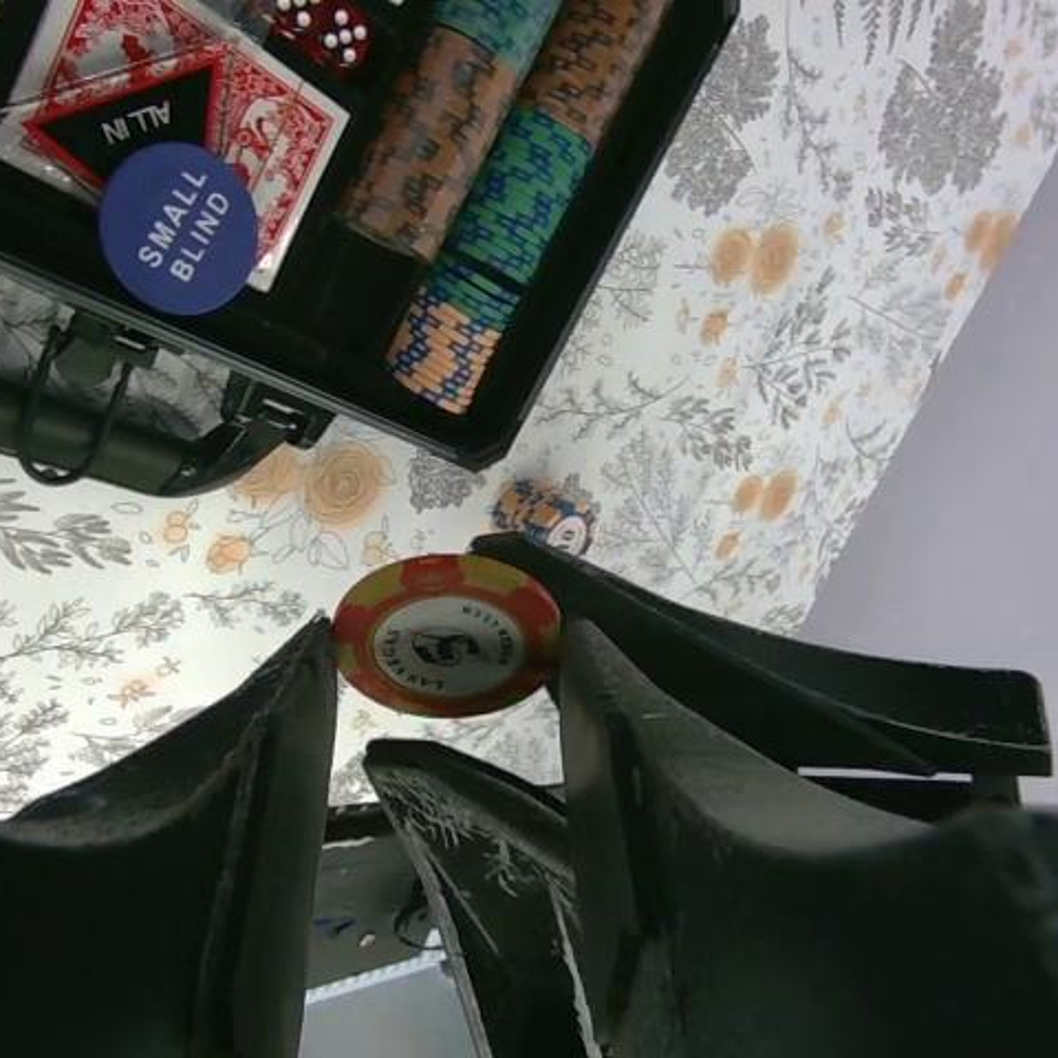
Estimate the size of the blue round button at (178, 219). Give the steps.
Actual size: about 4.7 cm
Edge pixels: (178, 144), (178, 314)
Size in the image = 314 - 144 = 170 px
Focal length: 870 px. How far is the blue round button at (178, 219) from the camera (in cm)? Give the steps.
Distance from the camera = focal length * actual size / size in the image = 870 * 4.7 / 170 = 24.1 cm
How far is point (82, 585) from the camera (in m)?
0.327
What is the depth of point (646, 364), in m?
0.464
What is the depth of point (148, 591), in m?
0.345
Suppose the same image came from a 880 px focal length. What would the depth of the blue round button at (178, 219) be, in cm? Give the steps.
Distance from the camera = focal length * actual size / size in the image = 880 * 4.7 / 170 = 24.3 cm
